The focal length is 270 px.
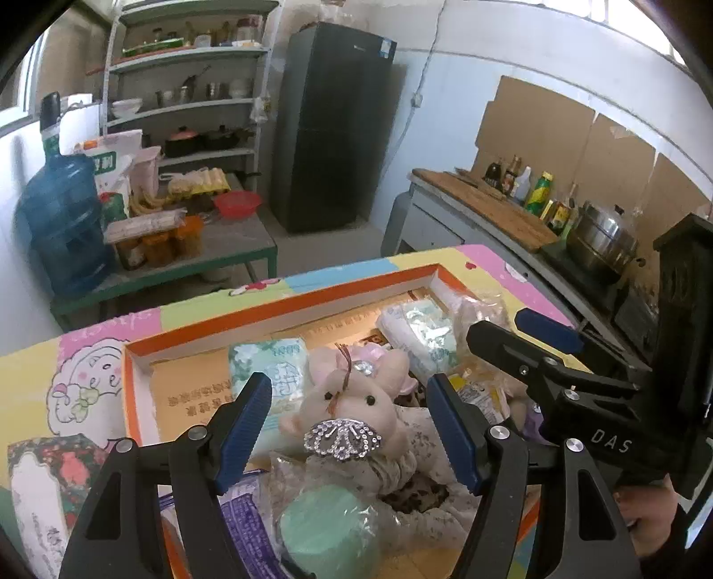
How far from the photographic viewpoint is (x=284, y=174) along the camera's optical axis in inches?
65.97

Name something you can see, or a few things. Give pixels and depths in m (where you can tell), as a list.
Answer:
- dark fridge (334, 129): 1.477 m
- pot (601, 240)
- shallow orange-rimmed box (279, 307): 0.202 m
- blue water jug (62, 222)
- pink plush mouse (356, 396): 0.117 m

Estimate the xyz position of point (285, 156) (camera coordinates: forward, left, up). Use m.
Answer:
(1.585, 0.432, 0.975)

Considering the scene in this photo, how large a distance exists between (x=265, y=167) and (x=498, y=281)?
6.450 ft

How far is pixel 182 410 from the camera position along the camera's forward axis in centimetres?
14.9

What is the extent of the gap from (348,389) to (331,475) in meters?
0.040

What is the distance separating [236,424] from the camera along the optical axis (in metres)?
0.080

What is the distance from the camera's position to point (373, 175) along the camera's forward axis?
6.265 feet

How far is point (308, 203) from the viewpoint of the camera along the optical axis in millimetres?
1781

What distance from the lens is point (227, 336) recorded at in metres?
0.187

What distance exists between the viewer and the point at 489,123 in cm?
108.9

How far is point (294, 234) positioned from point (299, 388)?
1.878 m

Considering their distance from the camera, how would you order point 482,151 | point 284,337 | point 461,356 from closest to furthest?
point 461,356 → point 284,337 → point 482,151

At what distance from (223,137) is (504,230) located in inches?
63.74

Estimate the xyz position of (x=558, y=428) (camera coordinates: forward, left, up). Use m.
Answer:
(0.075, -0.079, -0.047)

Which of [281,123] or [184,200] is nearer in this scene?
[184,200]

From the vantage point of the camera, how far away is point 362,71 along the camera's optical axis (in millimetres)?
1229

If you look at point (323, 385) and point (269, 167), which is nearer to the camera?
point (323, 385)
